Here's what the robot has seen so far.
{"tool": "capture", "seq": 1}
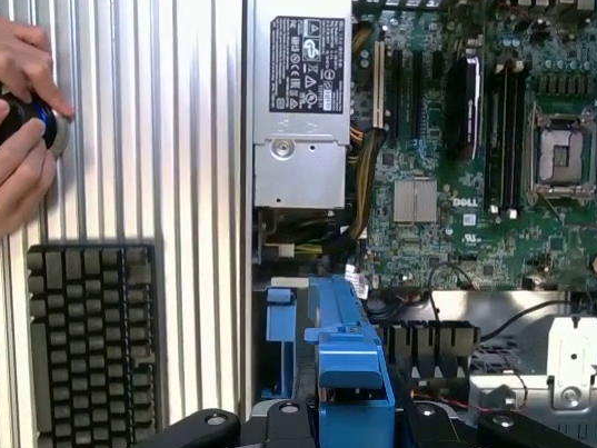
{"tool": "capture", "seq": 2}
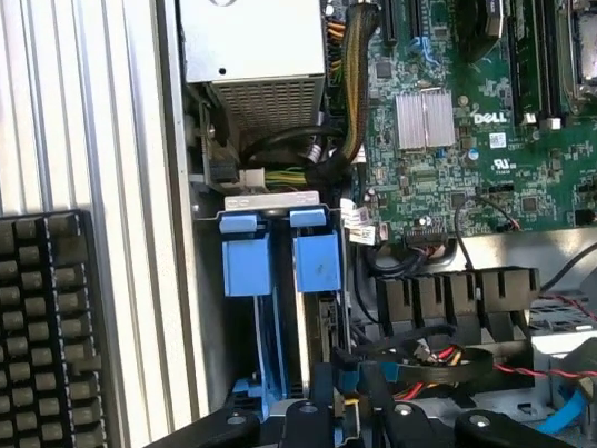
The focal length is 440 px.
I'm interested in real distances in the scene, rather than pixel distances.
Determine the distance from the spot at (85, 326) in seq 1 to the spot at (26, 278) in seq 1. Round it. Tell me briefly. About 4 inches.
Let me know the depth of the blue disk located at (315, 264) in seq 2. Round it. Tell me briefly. Roughly 8 inches from the viewpoint.
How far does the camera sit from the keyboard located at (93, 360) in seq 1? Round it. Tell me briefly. I'd estimate 17 inches.
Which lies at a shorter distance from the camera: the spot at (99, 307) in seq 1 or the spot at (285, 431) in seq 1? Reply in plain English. The spot at (285, 431) in seq 1, by the look of it.
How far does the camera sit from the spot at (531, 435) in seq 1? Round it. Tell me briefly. Close to 4 inches.
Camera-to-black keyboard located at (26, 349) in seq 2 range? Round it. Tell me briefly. 13 inches, roughly.
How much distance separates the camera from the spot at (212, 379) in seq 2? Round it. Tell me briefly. The depth is 9 inches.
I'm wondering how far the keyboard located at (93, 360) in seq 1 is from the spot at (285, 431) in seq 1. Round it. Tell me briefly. It's about 16 inches.
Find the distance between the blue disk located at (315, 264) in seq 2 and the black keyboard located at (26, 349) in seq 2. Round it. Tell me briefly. Estimated: 10 inches.
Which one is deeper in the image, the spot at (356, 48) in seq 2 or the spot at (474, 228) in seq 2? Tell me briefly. The spot at (474, 228) in seq 2 is more distant.
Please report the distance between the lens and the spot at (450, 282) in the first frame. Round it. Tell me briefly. Somewhere near 18 inches.
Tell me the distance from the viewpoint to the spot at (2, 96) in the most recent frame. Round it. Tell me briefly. Maybe 15 inches.
